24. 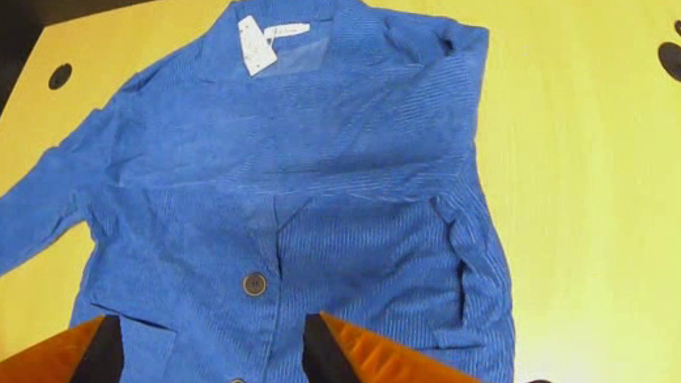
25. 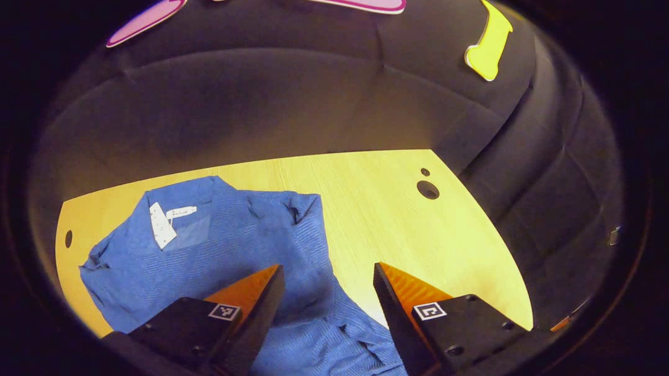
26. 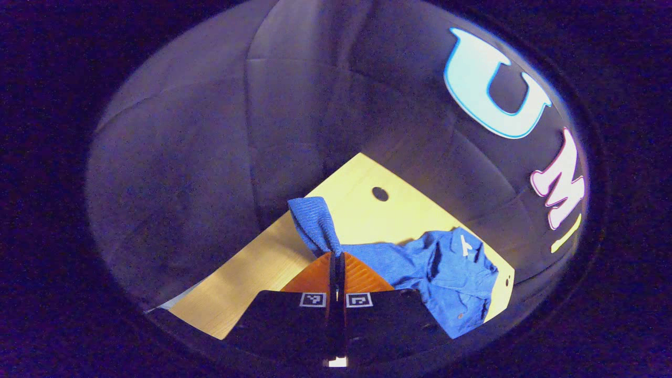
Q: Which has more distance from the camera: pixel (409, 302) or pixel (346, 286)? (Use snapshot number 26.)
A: Pixel (346, 286).
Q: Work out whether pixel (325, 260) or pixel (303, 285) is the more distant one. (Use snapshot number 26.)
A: Pixel (325, 260).
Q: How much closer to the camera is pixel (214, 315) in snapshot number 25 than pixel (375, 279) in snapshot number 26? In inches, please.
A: 1.5 inches.
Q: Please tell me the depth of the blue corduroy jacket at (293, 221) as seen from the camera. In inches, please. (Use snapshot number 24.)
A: 15.1 inches.
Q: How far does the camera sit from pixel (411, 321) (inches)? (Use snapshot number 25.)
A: 2.7 inches.
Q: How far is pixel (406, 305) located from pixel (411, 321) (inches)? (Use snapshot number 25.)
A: 0.7 inches.
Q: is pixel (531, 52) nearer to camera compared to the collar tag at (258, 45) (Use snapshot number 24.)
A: Yes.
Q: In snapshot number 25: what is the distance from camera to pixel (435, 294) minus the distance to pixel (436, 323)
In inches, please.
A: 1.3 inches.
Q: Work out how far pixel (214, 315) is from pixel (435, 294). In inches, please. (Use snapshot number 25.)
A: 4.8 inches.
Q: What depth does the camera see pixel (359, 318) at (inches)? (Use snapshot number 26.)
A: 2.2 inches.
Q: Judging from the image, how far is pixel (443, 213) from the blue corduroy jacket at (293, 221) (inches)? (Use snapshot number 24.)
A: 5.4 inches.
